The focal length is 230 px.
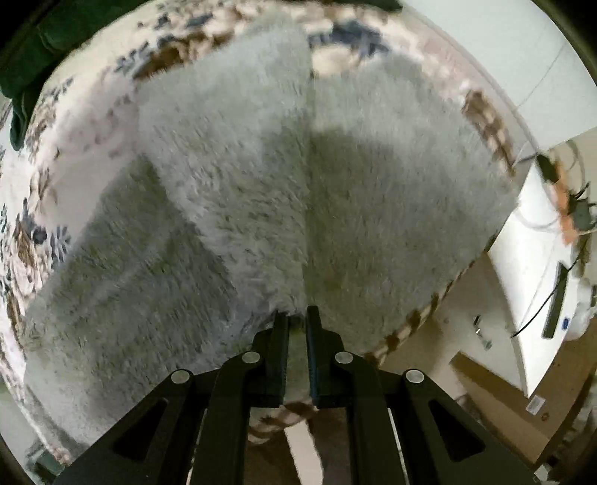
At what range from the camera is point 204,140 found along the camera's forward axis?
0.637ft

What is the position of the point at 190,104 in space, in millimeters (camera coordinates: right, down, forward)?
(-120, -167, 197)

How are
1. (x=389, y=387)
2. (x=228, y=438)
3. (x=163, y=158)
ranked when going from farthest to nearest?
(x=163, y=158) → (x=389, y=387) → (x=228, y=438)

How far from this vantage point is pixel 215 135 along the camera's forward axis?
7.70 inches

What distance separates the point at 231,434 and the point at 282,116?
246 millimetres

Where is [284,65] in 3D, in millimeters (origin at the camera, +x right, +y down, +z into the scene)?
(-16, -226, 208)

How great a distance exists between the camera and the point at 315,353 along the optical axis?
8.5cm

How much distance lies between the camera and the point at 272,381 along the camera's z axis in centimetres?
7.2

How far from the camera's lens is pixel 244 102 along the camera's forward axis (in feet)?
0.660

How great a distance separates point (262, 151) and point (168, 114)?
0.131 m

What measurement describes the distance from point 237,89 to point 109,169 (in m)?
0.182

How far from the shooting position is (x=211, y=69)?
20.2cm

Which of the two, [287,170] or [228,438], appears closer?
[228,438]

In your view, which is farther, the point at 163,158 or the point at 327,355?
the point at 163,158

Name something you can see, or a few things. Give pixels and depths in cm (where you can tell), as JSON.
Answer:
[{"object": "pants", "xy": [299, 187], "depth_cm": 19.7}, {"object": "white desk", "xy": [537, 291]}]

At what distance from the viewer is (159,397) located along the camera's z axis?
5.3 cm

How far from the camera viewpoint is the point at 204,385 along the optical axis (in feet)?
0.221
